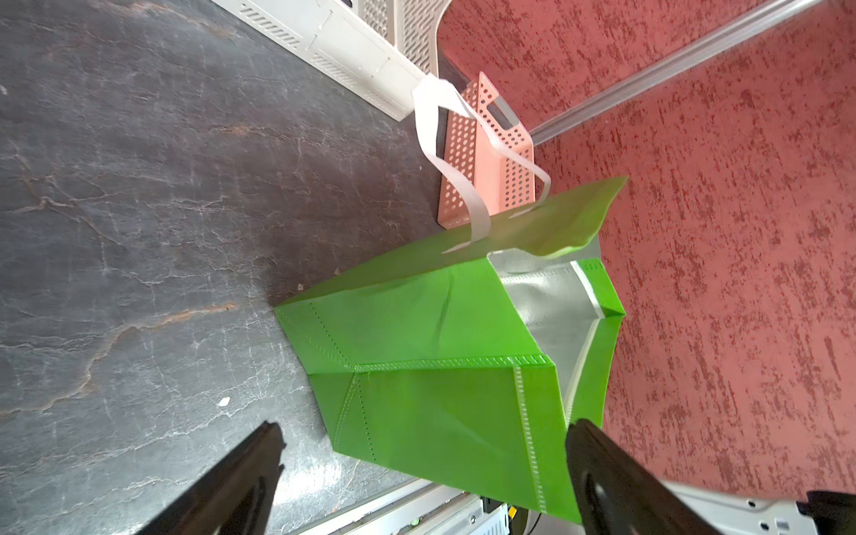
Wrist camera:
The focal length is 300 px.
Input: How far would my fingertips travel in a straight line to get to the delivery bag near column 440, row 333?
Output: about 8.5 centimeters
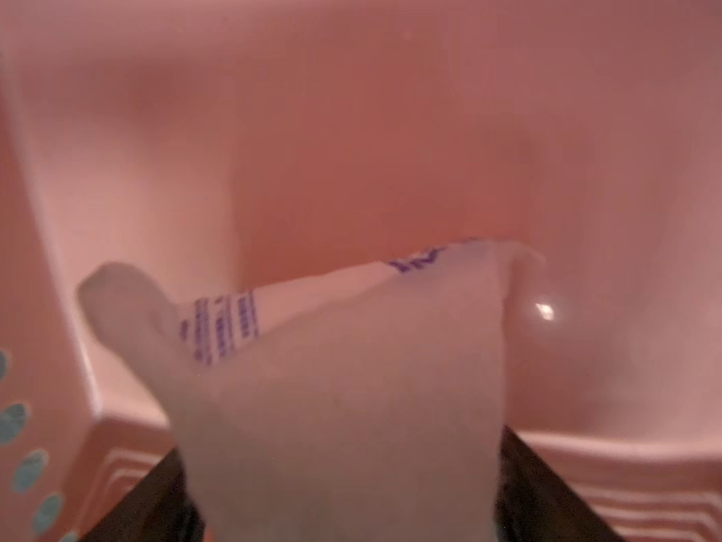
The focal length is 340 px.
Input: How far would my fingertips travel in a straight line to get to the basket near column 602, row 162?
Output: about 9.0 centimeters
